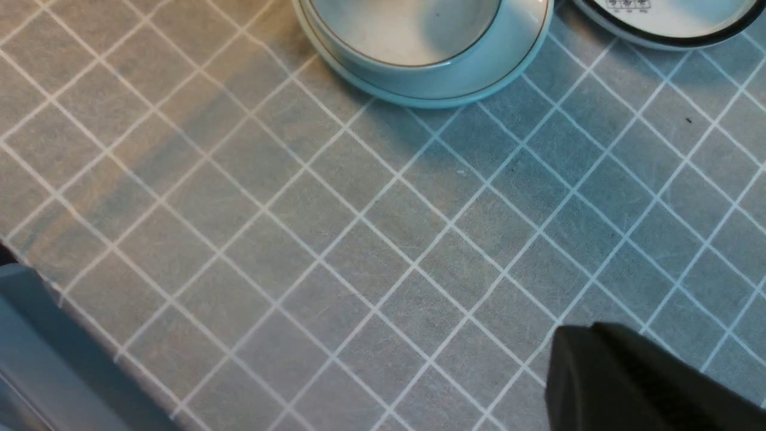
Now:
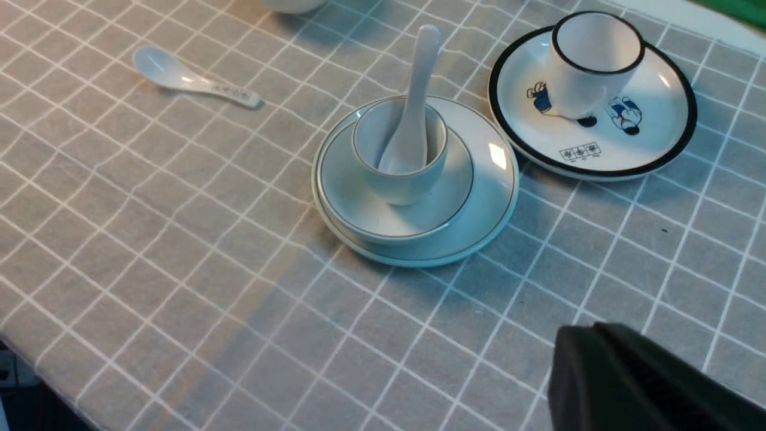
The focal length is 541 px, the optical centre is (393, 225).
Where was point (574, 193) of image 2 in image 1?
[606, 51]
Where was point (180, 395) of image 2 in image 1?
[90, 199]
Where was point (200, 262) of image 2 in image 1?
[127, 35]
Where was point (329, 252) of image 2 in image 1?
[297, 61]
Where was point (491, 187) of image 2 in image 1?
[518, 22]
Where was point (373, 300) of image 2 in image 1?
[341, 133]
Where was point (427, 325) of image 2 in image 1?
[400, 176]
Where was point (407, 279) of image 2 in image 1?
[387, 116]
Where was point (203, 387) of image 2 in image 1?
[120, 195]
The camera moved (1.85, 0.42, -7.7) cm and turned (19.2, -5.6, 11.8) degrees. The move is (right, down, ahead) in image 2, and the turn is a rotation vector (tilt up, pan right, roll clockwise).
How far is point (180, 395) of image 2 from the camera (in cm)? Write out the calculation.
Same point in image 1: (90, 199)
Lens distortion: small
Without the rotation = (90, 199) rotated by (-19.2, 5.6, -11.8) degrees = (161, 440)
Shift in y = 440 − 395 = 45 px
Pixels from centre = 440 − 225 = 215 px
Depth = (focal length × move down − pixels from centre × move ahead) ÷ shift = (541 × 0.42 − 215 × (-7.7)) ÷ 45 = (227.22 − (-1655.5)) ÷ 45 = 1882.72 ÷ 45 = 41.8 cm
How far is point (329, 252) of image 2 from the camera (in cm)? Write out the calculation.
Same point in image 1: (297, 61)
Lens distortion: small
Without the rotation = (297, 61) rotated by (-19.2, 5.6, -11.8) degrees = (342, 263)
Shift in x = 342 − 329 = 13 px
Pixels from centre = 342 − 393 = -51 px
Depth = (focal length × move right − pixels from centre × move ahead) ÷ shift = (541 × 1.85 − (-51) × (-7.7)) ÷ 13 = (1000.85 − 392.7) ÷ 13 = 608.15 ÷ 13 = 46.8 cm
